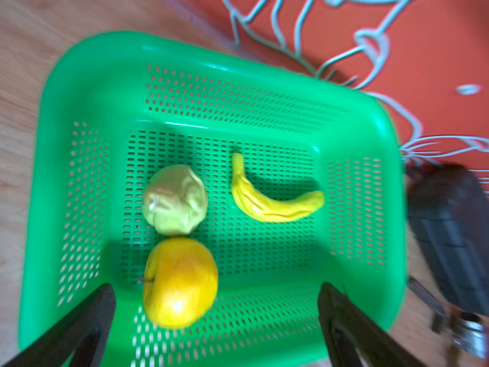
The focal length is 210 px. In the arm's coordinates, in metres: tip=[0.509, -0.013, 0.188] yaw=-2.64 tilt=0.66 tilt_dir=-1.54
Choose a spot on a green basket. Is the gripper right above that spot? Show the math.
Green basket: pixel (49, 127)
Spot straight below the gripper: (174, 246)
Offset right in the picture ≈ -0.092 m
Offset up in the picture ≈ 0.087 m
Picture right, in the arm's axes = (cos(yaw), sin(yaw)) = (cos(-2.64), sin(-2.64)) = (-0.877, -0.481)
Picture up, in the arm's axes = (-sin(yaw), cos(yaw)) = (0.481, -0.877)
Move = offset right × picture right + offset up × picture up = -0.092 × (-0.877, -0.481) + 0.087 × (0.481, -0.877) = (0.123, -0.032) m
New position = tip + move = (0.509, -0.013) + (0.123, -0.032) = (0.632, -0.045) m
Length of the move = √(0.123² + (-0.032)²) = 0.127 m
Lined up (within 0.02 m)? 0.127 ≥ 0.02, so no
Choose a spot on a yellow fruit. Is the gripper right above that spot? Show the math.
Yellow fruit: pixel (180, 283)
Spot straight below the gripper: (174, 246)
Offset right in the picture ≈ 0.004 m
Offset up in the picture ≈ -0.026 m
Picture right, in the arm's axes = (cos(yaw), sin(yaw)) = (cos(-2.64), sin(-2.64)) = (-0.877, -0.481)
Picture up, in the arm's axes = (-sin(yaw), cos(yaw)) = (0.481, -0.877)
Move = offset right × picture right + offset up × picture up = 0.004 × (-0.877, -0.481) + (-0.026) × (0.481, -0.877) = (-0.016, 0.021) m
New position = tip + move = (0.509, -0.013) + (-0.016, 0.021) = (0.493, 0.008) m
Length of the move = √((-0.016)² + 0.021²) = 0.026 m
Lined up (within 0.02 m)? 0.026 ≥ 0.02, so no
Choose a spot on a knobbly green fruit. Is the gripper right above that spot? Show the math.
Knobbly green fruit: pixel (175, 200)
Spot straight below the gripper: (174, 246)
Offset right in the picture ≈ -0.002 m
Offset up in the picture ≈ 0.041 m
Picture right, in the arm's axes = (cos(yaw), sin(yaw)) = (cos(-2.64), sin(-2.64)) = (-0.877, -0.481)
Picture up, in the arm's axes = (-sin(yaw), cos(yaw)) = (0.481, -0.877)
Move = offset right × picture right + offset up × picture up = -0.002 × (-0.877, -0.481) + 0.041 × (0.481, -0.877) = (0.021, -0.035) m
New position = tip + move = (0.509, -0.013) + (0.021, -0.035) = (0.530, -0.048) m
Length of the move = √(0.021² + (-0.035)²) = 0.041 m
Lined up (within 0.02 m)? 0.041 ≥ 0.02, so no
